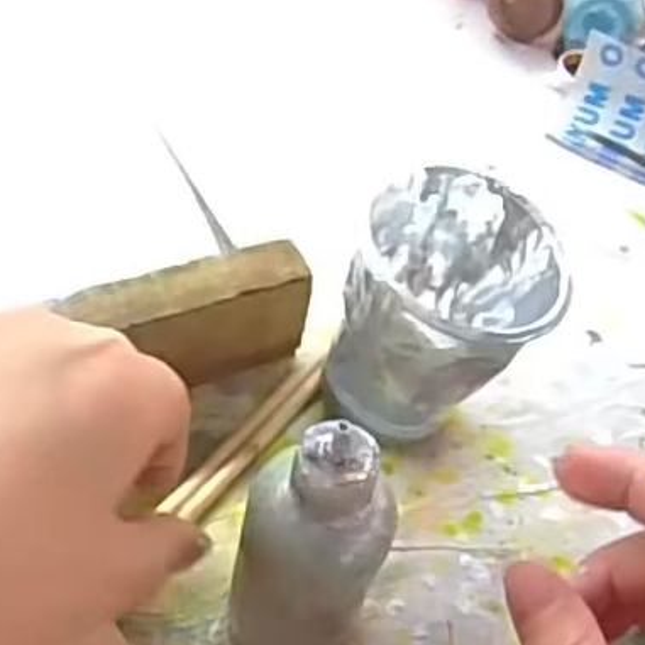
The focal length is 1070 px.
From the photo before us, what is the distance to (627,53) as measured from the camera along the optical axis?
18.50 inches

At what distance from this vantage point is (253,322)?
0.335m

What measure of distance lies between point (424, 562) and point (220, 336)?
0.093m

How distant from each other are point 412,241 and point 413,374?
0.053 meters

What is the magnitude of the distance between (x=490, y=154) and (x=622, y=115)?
0.067m

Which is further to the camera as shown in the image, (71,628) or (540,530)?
(540,530)

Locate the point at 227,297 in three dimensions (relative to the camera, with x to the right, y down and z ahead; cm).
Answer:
(-2.9, -0.8, 32.6)

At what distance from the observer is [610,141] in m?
0.469

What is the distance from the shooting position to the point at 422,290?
1.161 feet

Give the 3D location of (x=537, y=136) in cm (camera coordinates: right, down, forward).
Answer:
(9.7, -8.4, 47.5)

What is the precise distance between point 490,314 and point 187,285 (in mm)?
95

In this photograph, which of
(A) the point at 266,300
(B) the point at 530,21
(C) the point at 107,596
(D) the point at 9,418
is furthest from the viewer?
(B) the point at 530,21

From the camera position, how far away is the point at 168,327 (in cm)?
31.9

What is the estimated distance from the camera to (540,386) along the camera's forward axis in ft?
1.232

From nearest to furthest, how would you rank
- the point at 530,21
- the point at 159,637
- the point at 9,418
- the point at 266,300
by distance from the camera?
the point at 9,418
the point at 159,637
the point at 266,300
the point at 530,21

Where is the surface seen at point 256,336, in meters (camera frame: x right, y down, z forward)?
(-0.021, 0.004, 0.341)

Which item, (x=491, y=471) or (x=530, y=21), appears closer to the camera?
(x=491, y=471)

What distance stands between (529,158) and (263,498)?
0.257 m

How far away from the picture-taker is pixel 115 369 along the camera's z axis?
0.775 feet

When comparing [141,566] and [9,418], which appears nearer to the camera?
[9,418]

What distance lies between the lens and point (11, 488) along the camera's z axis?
217mm

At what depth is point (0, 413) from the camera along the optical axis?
22.0 centimetres

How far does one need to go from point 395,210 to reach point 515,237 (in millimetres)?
39
